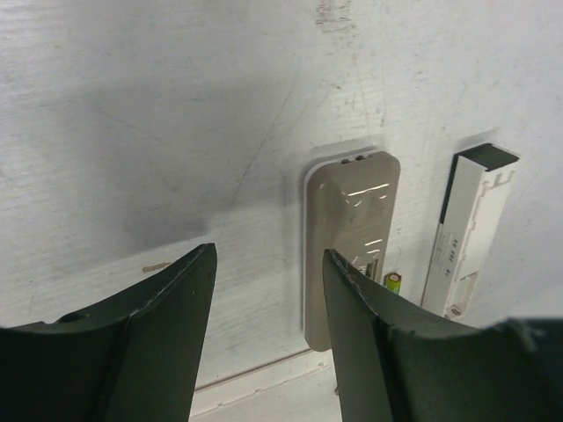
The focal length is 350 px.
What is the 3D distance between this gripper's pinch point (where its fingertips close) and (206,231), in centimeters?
3.2

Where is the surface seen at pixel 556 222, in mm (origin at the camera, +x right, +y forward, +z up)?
(250, 308, -7)

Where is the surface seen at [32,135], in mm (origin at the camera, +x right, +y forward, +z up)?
(-81, 112, 26)

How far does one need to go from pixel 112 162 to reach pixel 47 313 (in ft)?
0.250

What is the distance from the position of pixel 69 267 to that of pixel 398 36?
0.169 meters

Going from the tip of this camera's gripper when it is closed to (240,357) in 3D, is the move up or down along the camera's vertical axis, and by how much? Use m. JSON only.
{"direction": "down", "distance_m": 0.074}

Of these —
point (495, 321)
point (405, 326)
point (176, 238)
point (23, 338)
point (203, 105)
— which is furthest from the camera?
point (495, 321)

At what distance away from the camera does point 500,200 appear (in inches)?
8.15

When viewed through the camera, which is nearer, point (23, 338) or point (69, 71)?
point (23, 338)

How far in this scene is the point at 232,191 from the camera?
0.154m

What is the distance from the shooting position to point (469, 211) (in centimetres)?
20.4

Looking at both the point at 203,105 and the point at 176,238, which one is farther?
the point at 176,238

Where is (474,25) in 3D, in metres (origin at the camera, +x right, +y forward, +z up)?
(0.091, 0.160, 0.088)

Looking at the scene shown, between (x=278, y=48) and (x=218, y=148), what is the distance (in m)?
0.044

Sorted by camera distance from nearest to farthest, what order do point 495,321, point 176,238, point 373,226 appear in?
point 176,238, point 373,226, point 495,321

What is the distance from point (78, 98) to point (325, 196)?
10.3 cm

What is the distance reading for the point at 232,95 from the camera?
131 mm

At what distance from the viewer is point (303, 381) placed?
271mm

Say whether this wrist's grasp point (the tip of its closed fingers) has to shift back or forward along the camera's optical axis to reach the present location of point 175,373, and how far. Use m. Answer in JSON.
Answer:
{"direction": "back", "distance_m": 0.052}

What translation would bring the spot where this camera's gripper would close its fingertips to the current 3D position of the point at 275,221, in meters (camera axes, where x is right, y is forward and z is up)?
(0.003, 0.024, 0.014)

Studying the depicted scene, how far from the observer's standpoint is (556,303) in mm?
432

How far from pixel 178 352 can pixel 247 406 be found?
0.187 metres

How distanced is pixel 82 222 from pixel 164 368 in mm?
74

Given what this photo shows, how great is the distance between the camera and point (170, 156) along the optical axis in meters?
0.134

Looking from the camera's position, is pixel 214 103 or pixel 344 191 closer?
pixel 214 103

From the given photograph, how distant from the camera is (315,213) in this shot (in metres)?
0.166

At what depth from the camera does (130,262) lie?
15.2cm
